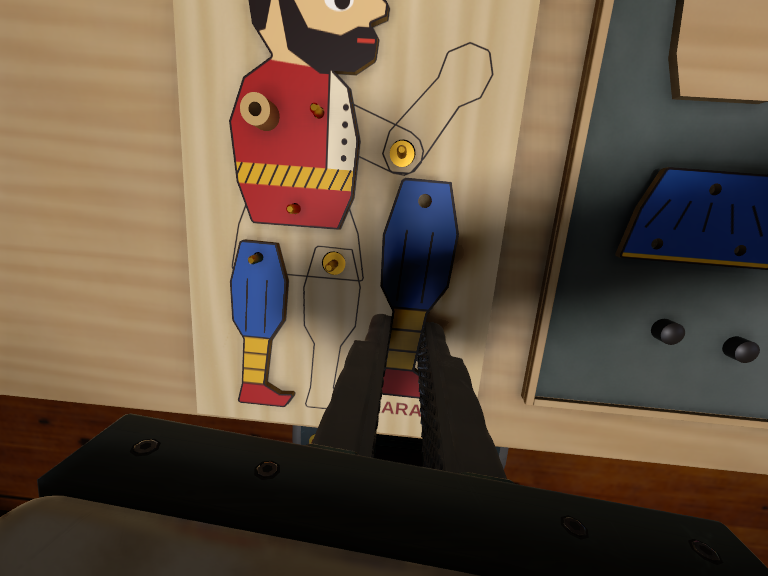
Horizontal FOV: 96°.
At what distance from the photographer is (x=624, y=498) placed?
1154mm

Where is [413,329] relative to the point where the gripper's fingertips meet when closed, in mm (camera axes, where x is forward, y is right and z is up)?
(-7, 5, 5)

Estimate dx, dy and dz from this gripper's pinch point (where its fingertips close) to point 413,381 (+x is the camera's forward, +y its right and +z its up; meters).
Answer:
(0.001, 0.005, -0.027)

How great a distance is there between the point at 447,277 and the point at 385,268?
0.114 ft

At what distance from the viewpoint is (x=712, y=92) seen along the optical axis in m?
0.206

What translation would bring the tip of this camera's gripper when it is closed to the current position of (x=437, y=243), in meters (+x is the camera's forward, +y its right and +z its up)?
(-0.019, 0.017, 0.054)

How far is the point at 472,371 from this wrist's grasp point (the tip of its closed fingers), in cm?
8.0

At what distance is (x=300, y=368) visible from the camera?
0.264 meters

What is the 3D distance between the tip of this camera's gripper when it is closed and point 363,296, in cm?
5.5

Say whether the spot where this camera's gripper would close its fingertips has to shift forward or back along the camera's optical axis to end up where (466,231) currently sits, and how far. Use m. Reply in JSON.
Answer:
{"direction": "forward", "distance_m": 0.027}

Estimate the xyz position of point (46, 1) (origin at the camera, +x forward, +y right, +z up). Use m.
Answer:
(0.230, -0.225, 0.191)

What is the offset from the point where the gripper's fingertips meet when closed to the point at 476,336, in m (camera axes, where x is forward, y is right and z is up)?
(0.044, 0.055, -0.006)

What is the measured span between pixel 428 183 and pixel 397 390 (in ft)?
0.397

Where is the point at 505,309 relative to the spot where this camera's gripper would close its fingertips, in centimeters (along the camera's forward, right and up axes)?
(5.4, 7.9, 1.3)

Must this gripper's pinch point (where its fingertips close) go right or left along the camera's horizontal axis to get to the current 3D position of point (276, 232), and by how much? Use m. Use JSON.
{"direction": "left", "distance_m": 0.087}

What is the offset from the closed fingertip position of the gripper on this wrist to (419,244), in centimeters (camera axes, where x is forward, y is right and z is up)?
(-1.8, 0.7, 5.3)

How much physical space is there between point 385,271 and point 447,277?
35 millimetres

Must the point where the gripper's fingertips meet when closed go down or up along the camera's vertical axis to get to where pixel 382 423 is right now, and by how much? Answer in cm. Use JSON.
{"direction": "down", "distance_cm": 7.7}

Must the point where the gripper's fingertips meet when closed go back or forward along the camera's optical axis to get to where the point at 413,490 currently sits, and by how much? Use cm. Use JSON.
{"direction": "back", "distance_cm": 13.9}

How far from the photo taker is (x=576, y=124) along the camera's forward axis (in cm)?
22.2
